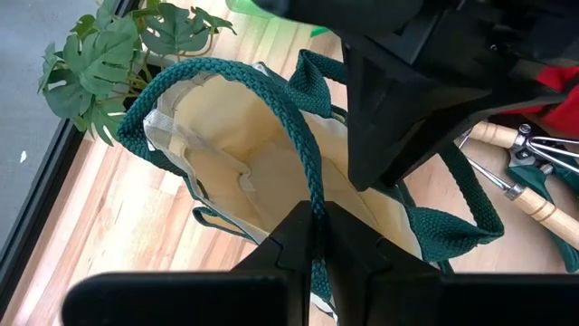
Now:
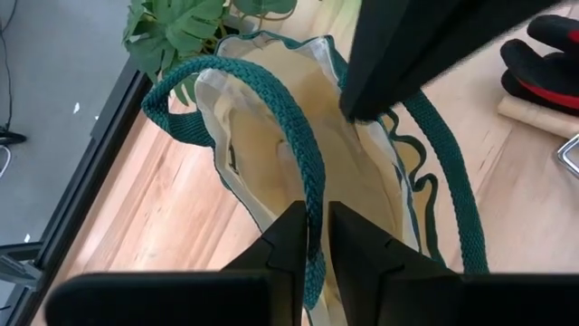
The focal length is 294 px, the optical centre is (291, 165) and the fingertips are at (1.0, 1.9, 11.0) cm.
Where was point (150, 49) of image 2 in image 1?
[68, 95]
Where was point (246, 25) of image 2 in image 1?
[167, 63]
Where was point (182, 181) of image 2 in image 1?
[123, 222]
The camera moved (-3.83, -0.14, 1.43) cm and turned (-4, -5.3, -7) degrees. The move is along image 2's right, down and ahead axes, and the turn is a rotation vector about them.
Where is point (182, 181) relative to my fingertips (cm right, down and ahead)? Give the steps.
Same point in image 1: (123, 222)
Lens distortion: small
Corrected for the turn = (123, 222) rotated by (4, 5.3, 7) degrees = (154, 181)
Shift in x = 154 − 182 = -28 px
Pixels from centre = 154 − 291 = -137 px
Depth = (focal length × move right − pixels from centre × move ahead) ÷ shift = (294 × (-3.83) − (-137) × 1.43) ÷ (-28) = (-1126.02 − (-195.91)) ÷ (-28) = -930.11 ÷ (-28) = 33.2 cm
Right of the camera = (x − centre x) × depth ÷ focal length = (182 − 291) × 33.2 ÷ 294 = -12.3 cm
Down from the camera = (y − centre y) × depth ÷ focal length = (181 − 165) × 33.2 ÷ 294 = 1.8 cm
Offset = (right, down, depth) − fingertips = (-12.3, 1.8, 33.2) − (1.0, 1.9, 11.0) = (-13.3, -0.1, 22.2) cm
Would the fingertips close on that exact spot? no
